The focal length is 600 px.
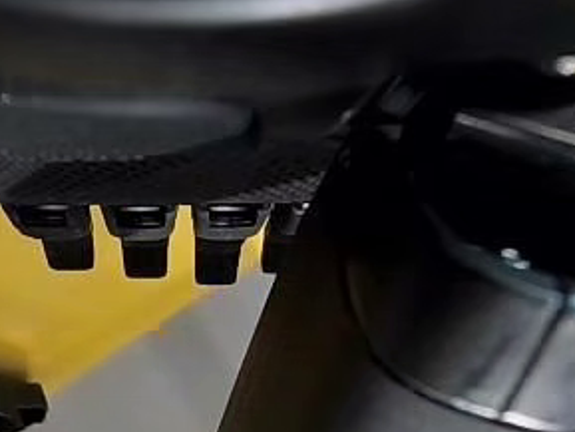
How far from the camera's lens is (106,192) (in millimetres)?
88

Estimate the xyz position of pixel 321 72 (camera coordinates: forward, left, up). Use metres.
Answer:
(0.053, -0.002, 0.011)

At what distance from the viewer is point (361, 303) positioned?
0.176ft

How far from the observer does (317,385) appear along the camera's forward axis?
0.186 ft

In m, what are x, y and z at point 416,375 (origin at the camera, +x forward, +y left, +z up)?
(0.051, -0.011, -0.013)

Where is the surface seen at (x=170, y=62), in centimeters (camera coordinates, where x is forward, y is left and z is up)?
(5.0, 1.0, 1.2)

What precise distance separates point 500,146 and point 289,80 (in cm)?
1.8

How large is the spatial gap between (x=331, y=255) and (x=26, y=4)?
33mm

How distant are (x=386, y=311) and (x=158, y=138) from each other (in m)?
0.028

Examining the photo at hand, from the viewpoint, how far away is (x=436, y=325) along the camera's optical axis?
5.0 centimetres

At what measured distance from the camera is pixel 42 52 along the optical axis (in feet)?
0.161

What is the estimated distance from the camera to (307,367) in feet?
0.190

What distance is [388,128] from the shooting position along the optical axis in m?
0.058

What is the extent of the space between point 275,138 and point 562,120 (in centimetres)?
2.4

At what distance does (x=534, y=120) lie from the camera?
0.180ft

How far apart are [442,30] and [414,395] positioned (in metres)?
0.028

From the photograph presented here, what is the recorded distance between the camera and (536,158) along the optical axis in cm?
5.5
